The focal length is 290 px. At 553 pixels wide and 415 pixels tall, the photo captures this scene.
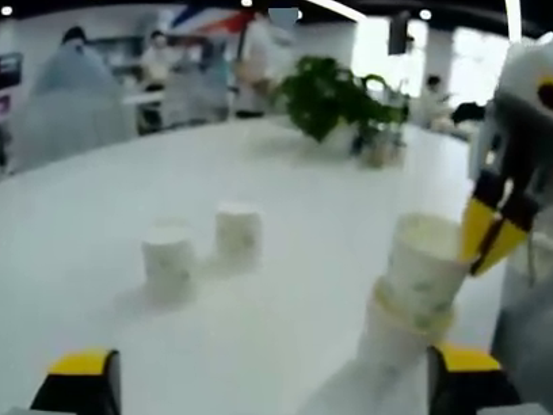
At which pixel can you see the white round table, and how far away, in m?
(61, 262), 0.346 m

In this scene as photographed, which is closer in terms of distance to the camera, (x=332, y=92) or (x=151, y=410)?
(x=151, y=410)

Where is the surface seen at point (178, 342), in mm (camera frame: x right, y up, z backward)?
(-101, -137, -261)

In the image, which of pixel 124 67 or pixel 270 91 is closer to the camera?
pixel 270 91

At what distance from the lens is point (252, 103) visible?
5.101 feet

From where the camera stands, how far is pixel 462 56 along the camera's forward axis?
370.5 cm

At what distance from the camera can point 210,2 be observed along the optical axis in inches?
175.95

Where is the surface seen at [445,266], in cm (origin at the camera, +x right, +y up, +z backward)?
(10.5, -3.5, -15.4)

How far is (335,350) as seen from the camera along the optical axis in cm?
26.6

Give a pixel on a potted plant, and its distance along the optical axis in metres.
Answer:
(339, 99), 0.733 metres

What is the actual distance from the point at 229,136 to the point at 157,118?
1833 mm

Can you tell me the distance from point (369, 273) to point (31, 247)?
1.834 ft

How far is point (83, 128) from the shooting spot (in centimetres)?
86.8

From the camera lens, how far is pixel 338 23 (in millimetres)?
5029

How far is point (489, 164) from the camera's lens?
16.3 cm

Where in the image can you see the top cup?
(424,243)

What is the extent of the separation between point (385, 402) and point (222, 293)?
0.726ft

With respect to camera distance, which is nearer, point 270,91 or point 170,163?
point 170,163

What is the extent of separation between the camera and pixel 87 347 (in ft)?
0.755

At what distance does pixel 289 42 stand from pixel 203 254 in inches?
60.63
